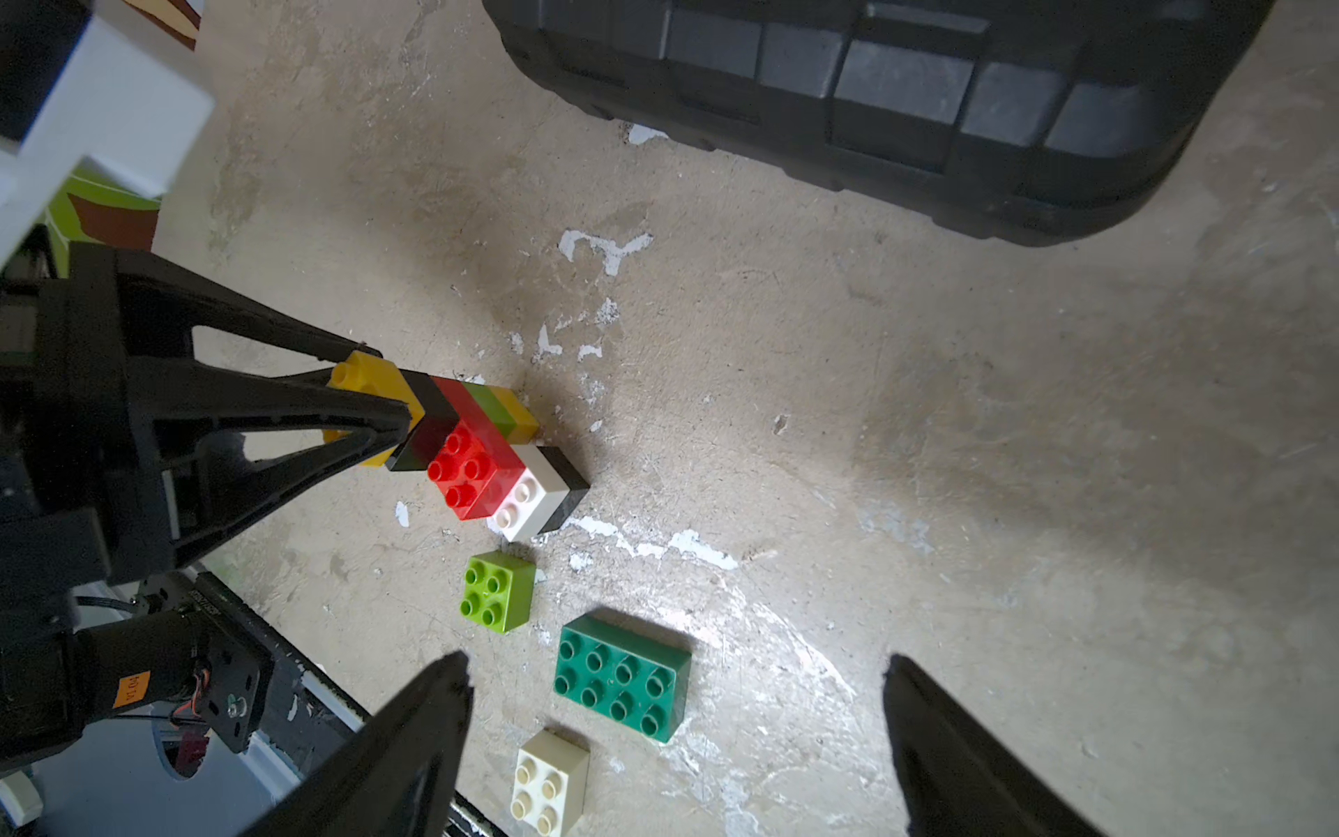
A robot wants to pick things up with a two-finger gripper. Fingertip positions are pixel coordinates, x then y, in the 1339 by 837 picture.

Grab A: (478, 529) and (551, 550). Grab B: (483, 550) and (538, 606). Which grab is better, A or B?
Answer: B

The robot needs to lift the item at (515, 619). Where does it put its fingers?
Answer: [[460, 566], [557, 605]]

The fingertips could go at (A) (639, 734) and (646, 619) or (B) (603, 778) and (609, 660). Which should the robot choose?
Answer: A

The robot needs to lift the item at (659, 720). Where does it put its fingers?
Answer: [[620, 744], [657, 602]]

